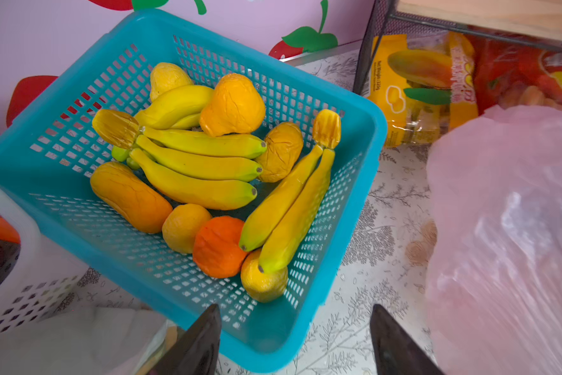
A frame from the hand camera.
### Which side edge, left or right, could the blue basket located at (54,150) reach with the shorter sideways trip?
Left

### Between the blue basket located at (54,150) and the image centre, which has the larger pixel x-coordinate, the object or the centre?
The centre

